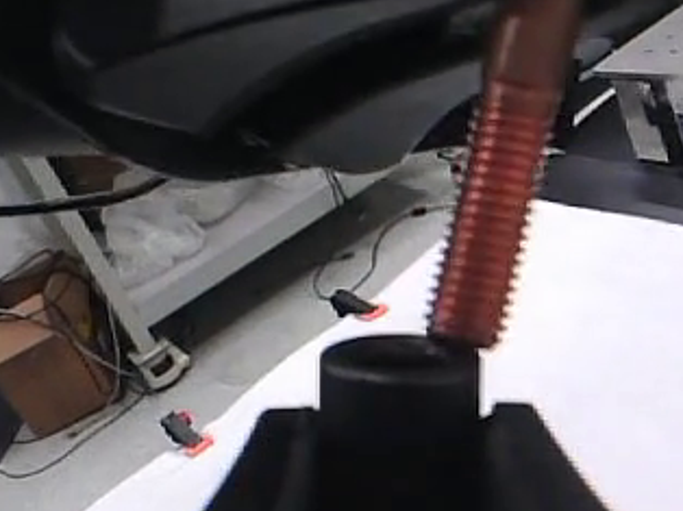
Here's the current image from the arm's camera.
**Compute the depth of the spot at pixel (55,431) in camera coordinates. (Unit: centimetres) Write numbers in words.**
three hundred twelve centimetres

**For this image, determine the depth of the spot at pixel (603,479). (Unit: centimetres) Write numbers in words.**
fifty-five centimetres

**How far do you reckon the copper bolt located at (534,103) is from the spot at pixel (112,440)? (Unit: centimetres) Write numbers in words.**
two hundred eighty-three centimetres

